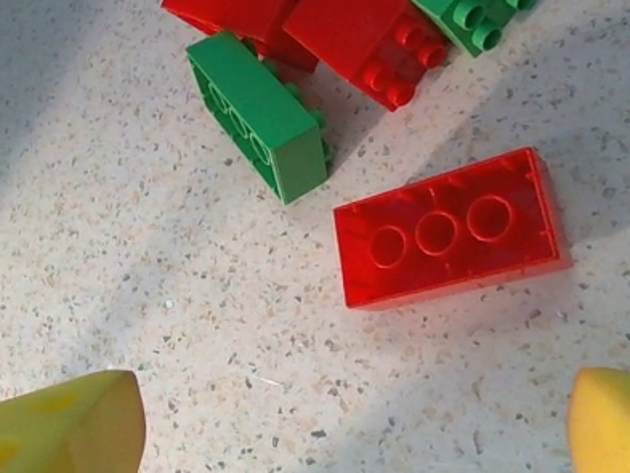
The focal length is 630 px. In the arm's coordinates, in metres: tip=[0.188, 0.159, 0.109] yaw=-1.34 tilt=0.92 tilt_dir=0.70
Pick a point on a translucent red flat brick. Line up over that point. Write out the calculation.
Translucent red flat brick: at (452, 228)
Spot straight below the gripper: (539, 391)
Error right in the picture ~ -0.016 m
Error up in the picture ~ 0.046 m
Picture right, in the arm's axes = (cos(yaw), sin(yaw)) = (cos(-1.34), sin(-1.34)) = (0.229, -0.973)
Picture up, in the arm's axes = (-sin(yaw), cos(yaw)) = (0.973, 0.229)
Move = error right * picture right + error up * picture up = -0.016 * (0.229, -0.973) + 0.046 * (0.973, 0.229) = (0.041, 0.026) m
Goal = tip + move = (0.188, 0.159) + (0.041, 0.026) = (0.229, 0.185) m
Distance to move = sqrt(0.041**2 + 0.026**2) = 0.049 m
Already lined up (within 0.02 m)? 0.049 >= 0.02, so no
